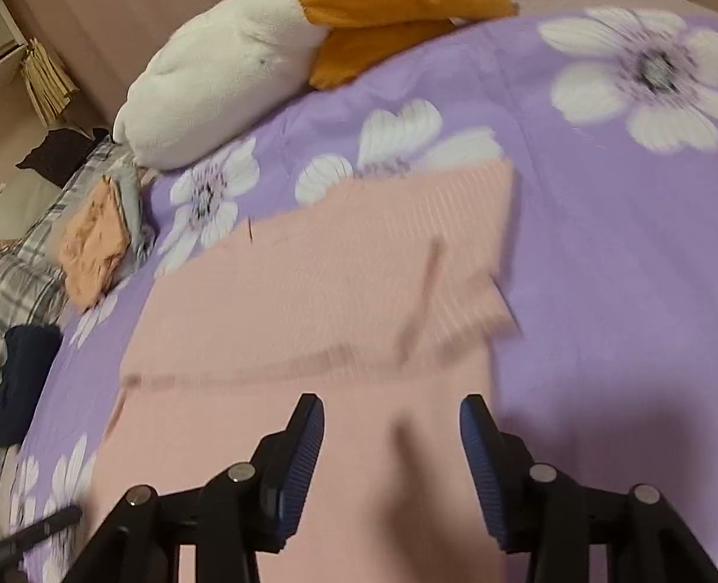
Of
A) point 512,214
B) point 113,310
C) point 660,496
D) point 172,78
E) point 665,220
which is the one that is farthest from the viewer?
point 113,310

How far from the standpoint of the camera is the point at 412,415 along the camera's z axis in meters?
0.161

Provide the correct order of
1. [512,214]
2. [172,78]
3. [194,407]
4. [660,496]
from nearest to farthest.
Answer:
[660,496] → [512,214] → [194,407] → [172,78]

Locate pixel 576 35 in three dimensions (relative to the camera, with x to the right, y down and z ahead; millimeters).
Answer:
(195, -250, 232)

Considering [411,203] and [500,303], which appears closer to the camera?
[500,303]

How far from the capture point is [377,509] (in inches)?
5.55

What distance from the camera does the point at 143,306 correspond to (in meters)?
0.438

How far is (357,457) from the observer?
16.2 cm

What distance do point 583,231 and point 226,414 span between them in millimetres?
259

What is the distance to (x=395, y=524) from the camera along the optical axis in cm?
13.3

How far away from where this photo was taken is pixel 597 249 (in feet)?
0.567

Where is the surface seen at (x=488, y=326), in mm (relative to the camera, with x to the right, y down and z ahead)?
(64, 17, 171)

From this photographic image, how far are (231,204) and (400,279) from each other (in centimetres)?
32.8

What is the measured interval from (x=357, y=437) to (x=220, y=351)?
0.503 ft

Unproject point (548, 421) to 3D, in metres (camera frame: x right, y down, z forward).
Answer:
(0.082, 0.057, 0.135)

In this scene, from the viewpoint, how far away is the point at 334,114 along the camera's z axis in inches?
14.65

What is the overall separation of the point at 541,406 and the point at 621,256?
0.099m

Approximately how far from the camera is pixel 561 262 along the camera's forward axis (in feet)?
0.594

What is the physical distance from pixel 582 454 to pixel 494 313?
82 millimetres

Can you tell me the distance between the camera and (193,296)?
1.176 feet

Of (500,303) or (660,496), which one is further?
(500,303)

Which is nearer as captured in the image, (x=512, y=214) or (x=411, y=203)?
(x=512, y=214)

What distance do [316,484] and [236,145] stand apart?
0.448m
